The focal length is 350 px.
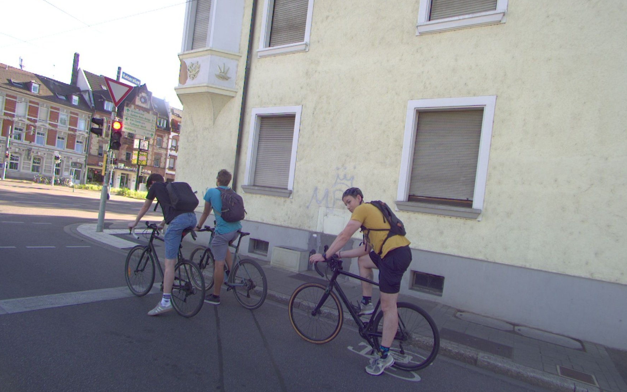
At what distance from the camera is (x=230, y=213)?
4.92 metres

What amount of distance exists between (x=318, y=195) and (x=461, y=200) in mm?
2934

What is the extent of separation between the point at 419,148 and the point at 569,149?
2.38 metres

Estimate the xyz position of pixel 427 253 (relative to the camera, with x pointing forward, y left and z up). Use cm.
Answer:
(641, -209, -101)

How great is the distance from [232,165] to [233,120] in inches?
45.8

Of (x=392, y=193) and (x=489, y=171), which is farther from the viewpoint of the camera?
(x=392, y=193)

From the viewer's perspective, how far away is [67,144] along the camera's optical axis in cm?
5231

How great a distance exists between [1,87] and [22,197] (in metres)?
39.1

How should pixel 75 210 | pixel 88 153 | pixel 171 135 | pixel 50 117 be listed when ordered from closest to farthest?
pixel 75 210, pixel 50 117, pixel 88 153, pixel 171 135

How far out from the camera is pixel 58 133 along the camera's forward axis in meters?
51.3

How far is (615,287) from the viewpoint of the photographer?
5036 millimetres

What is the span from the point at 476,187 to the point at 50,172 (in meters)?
60.4

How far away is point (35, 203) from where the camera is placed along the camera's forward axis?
16.0 m

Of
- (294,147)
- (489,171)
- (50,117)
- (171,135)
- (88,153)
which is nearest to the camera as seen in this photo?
(489,171)

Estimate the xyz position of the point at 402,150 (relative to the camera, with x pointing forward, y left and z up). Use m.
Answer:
(6.86, -1.73, 0.85)

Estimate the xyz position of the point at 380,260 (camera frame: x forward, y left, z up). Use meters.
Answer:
(3.78, -0.73, -0.68)

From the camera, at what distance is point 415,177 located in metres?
6.88

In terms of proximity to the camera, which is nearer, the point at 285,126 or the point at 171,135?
the point at 285,126

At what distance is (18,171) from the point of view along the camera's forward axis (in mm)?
47730

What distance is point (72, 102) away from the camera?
52687 mm

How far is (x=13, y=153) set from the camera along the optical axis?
47001 millimetres

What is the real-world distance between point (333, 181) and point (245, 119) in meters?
3.07

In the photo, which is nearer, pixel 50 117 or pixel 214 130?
pixel 214 130
